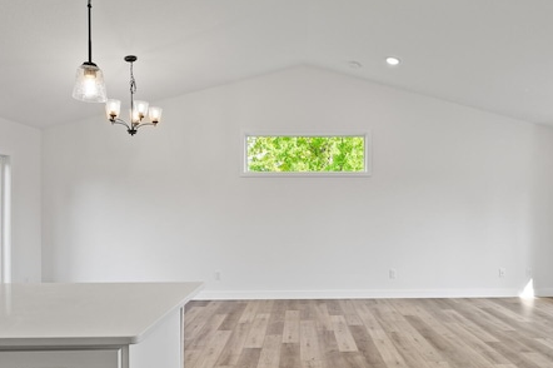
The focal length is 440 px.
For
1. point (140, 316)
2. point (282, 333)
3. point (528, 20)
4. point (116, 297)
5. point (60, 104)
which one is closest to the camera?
point (140, 316)

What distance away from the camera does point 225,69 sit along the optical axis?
18.5 ft

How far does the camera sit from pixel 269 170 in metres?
6.10

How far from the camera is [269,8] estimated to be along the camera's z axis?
4.25 meters

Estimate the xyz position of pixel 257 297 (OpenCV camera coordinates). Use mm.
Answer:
(-260, 1555, 5916)

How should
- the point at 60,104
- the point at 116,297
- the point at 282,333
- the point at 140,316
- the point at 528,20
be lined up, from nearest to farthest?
the point at 140,316, the point at 116,297, the point at 528,20, the point at 282,333, the point at 60,104

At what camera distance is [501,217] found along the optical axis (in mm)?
5830

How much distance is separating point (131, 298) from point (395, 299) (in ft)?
15.2

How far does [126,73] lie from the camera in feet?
16.8

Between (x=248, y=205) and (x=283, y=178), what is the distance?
61cm

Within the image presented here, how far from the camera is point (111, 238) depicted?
6128mm

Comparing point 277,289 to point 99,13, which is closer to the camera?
point 99,13

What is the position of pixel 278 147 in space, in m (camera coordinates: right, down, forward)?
(0.04, -0.50, 6.13)

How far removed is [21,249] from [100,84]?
467 cm

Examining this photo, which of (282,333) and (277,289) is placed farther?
(277,289)

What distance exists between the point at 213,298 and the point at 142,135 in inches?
96.2

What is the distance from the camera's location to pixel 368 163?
5974 millimetres

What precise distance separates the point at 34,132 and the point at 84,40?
106 inches

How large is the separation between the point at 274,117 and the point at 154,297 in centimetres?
454

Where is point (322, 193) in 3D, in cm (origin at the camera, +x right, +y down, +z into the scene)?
(64, 14, 599)

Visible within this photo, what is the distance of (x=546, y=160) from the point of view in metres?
5.86

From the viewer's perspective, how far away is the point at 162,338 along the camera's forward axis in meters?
1.64

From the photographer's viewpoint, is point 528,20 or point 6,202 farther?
point 6,202
